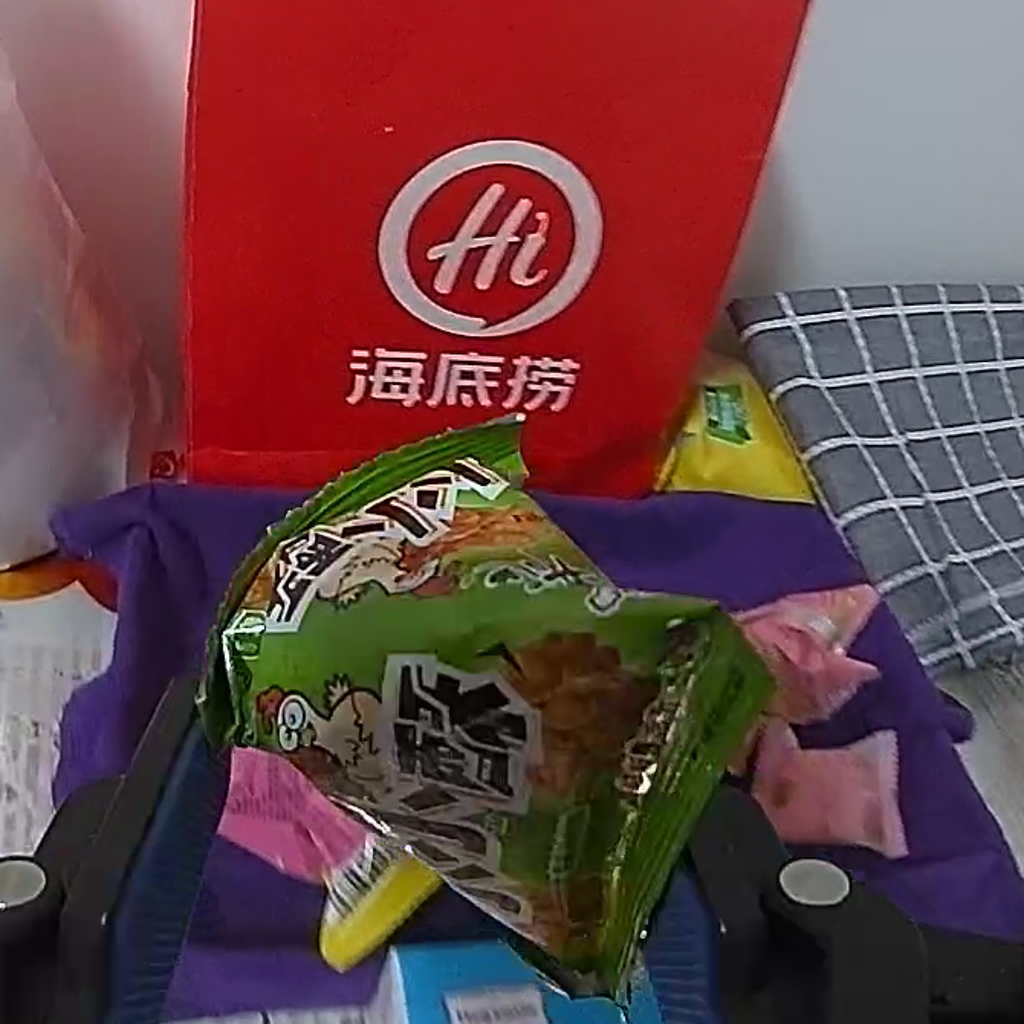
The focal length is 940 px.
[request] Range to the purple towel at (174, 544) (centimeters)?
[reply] Roughly 37.3 centimeters.
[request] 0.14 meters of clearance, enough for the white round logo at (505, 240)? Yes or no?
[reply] Yes
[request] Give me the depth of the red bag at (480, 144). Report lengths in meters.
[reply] About 0.317 meters.
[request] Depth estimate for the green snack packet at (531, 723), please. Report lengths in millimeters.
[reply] Roughly 85 millimeters from the viewpoint.
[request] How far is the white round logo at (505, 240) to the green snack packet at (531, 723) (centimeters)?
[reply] About 28.2 centimeters apart.
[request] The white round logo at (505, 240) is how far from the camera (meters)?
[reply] The white round logo at (505, 240) sits about 0.344 meters away.
